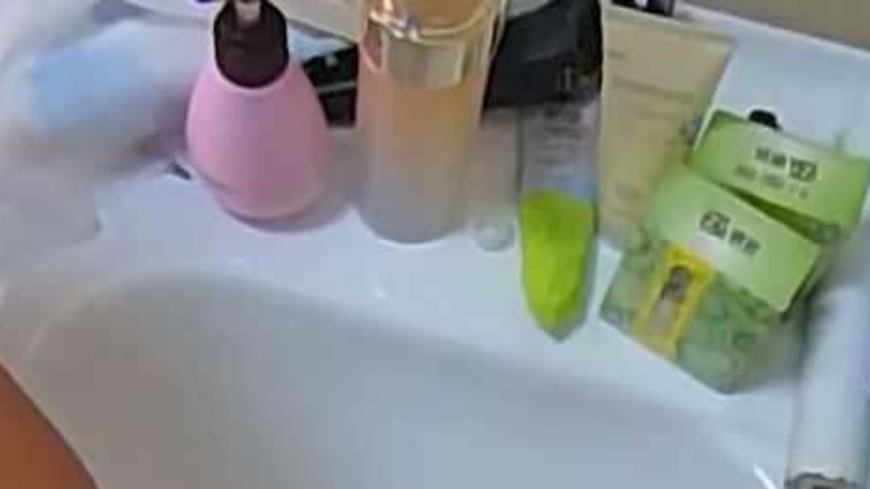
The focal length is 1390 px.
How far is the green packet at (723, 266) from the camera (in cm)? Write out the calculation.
Endpoints: (630, 240), (782, 331)
Physical span ≈ 6.7 cm
Span in pixels = √((782 - 630)² + (331 - 240)²) = 177 px
Distance from the camera = focal length × physical span / span in pixels = 1390 × 6.7 / 177 = 52.6 cm
